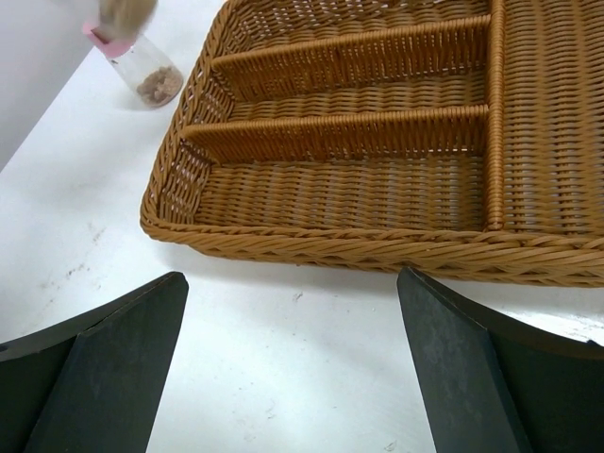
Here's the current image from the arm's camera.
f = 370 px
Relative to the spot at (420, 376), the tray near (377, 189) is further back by 176mm.
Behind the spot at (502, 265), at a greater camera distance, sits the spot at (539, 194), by 42mm.
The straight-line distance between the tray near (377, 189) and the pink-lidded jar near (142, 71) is 322mm.
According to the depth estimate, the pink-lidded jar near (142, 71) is 432mm from the camera.
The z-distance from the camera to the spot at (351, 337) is 266mm.
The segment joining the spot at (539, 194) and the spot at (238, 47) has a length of 333mm.
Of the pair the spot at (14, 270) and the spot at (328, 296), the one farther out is the spot at (14, 270).
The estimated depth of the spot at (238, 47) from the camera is 408mm.
